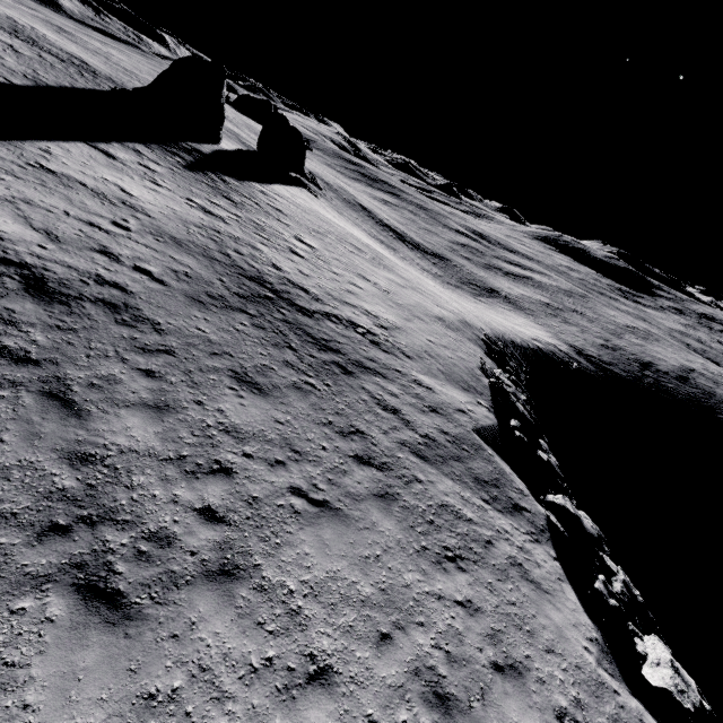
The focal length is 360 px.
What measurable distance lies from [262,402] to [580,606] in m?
9.89

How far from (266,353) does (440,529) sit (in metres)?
7.41

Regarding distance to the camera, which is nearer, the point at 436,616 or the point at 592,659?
the point at 436,616

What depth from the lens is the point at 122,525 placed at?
20.4ft

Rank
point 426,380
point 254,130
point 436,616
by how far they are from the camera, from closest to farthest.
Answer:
point 436,616 → point 426,380 → point 254,130

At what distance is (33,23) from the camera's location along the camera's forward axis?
37.5 m

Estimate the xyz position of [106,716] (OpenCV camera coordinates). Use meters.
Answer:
(-3.16, 4.41, 4.48)

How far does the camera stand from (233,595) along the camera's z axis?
6.09 meters

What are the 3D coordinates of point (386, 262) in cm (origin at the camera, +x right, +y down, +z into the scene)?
(244, -950, 3475)

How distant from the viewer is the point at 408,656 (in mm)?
6465

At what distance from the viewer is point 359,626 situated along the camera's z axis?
21.4ft

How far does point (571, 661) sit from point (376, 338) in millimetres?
12279

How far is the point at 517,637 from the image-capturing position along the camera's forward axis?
7.66m

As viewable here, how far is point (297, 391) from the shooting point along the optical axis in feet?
36.6

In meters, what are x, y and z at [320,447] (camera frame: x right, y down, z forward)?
(-1.10, 2.31, 9.65)

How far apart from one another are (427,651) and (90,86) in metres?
40.7

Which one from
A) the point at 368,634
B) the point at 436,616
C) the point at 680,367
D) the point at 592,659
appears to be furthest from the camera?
the point at 680,367

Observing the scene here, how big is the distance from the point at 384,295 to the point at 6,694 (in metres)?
20.7

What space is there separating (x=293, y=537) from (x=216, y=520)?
5.09 feet

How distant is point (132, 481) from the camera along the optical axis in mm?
6852

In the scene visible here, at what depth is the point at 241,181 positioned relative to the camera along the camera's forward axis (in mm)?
28703

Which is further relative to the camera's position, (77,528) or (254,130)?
(254,130)
